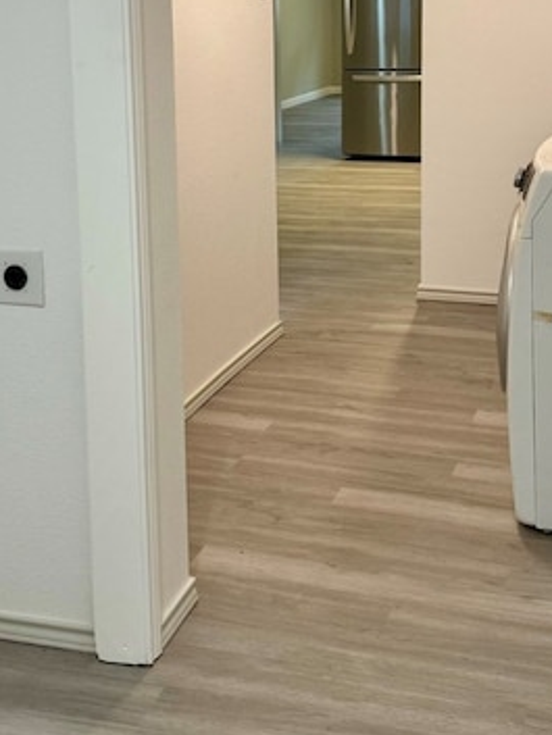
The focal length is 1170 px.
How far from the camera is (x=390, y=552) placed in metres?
3.17

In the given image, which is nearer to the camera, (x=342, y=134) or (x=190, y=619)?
(x=190, y=619)

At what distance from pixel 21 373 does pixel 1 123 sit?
56 cm

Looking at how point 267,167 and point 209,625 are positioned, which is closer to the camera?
point 209,625

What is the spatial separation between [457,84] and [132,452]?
10.5ft

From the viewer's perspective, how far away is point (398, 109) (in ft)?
29.2

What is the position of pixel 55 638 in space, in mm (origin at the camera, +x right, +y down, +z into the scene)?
(-508, 609, 2796)

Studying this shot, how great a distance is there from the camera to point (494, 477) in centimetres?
362

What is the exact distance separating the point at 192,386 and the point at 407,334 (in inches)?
47.4

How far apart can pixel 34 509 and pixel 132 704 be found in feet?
1.57

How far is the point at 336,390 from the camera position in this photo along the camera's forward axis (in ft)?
14.3

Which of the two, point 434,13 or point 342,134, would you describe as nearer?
point 434,13

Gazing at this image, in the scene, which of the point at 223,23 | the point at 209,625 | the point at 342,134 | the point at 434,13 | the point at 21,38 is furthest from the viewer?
the point at 342,134

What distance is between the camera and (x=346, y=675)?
2.65m

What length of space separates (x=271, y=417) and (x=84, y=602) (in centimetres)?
146

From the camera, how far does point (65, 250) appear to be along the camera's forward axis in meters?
2.51

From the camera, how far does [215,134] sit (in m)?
4.13

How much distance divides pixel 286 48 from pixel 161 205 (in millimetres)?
9582

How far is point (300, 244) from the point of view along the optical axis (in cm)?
667

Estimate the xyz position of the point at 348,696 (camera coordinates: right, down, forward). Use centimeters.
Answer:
(15, 67, 258)

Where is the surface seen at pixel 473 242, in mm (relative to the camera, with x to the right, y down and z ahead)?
(900, -575, 5350)

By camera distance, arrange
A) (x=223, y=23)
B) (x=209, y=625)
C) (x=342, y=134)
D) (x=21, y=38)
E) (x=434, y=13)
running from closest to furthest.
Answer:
(x=21, y=38), (x=209, y=625), (x=223, y=23), (x=434, y=13), (x=342, y=134)

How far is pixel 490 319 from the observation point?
5182mm
